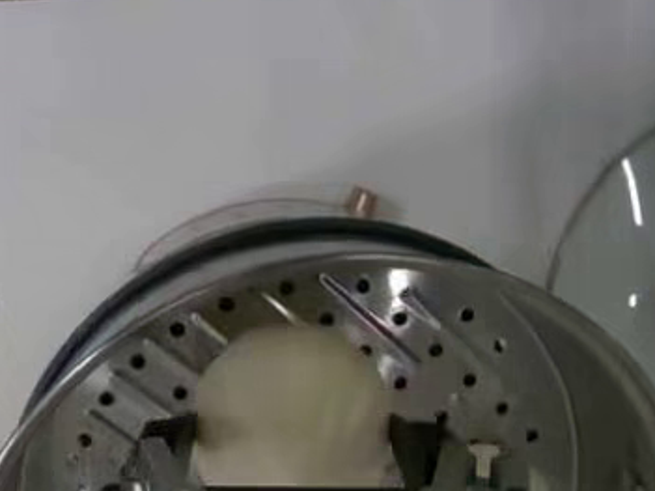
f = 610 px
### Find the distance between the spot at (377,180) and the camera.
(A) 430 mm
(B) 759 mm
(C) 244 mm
A

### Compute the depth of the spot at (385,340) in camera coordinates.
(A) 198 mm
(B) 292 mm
B

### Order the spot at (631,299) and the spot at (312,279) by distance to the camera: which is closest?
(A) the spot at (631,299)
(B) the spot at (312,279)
B

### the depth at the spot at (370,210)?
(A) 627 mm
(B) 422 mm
B

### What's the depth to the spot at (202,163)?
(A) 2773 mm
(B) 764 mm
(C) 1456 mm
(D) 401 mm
D

